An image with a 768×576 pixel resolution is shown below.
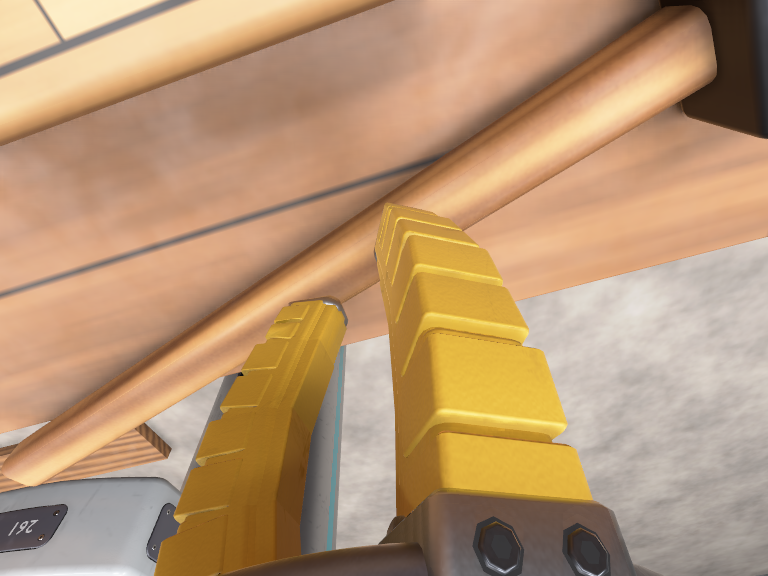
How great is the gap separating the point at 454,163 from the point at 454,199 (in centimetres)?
1.5

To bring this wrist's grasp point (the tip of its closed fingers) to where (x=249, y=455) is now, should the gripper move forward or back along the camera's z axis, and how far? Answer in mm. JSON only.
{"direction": "back", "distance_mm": 48}

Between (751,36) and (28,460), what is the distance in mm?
425

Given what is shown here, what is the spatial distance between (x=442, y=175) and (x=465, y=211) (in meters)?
0.019

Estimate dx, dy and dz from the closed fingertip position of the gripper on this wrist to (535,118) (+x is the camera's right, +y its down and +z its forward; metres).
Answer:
(0.060, -0.072, 0.012)

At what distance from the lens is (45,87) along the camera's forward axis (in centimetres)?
11.1

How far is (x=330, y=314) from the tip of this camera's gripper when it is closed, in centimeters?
2.0

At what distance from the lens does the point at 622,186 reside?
19.9 cm

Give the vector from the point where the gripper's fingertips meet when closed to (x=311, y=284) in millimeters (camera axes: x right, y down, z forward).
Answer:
(-35, -7, 47)

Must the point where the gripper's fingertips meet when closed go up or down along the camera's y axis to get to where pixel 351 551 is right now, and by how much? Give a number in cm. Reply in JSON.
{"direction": "down", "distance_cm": 2.0}

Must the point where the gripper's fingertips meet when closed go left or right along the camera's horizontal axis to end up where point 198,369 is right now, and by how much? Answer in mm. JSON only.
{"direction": "left", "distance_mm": 104}

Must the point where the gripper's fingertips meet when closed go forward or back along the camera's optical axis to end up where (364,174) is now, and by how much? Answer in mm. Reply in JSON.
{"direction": "forward", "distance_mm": 48}

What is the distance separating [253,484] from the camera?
0.087m

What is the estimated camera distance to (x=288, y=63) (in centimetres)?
16.2

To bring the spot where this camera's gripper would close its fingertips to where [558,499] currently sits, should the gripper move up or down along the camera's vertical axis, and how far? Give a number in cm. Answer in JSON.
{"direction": "down", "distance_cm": 1.7}

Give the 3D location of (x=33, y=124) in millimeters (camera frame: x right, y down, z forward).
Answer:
(-108, -50, 119)

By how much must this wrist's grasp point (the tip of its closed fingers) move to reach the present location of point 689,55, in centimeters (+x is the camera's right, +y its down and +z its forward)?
(11.0, -8.9, -0.1)

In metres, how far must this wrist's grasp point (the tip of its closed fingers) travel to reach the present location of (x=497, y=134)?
0.085

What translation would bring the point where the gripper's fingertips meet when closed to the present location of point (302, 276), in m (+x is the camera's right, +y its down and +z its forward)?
(-0.039, -0.010, 0.046)

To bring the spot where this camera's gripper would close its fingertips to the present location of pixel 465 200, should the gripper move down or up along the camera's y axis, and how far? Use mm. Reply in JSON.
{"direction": "up", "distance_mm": 43}
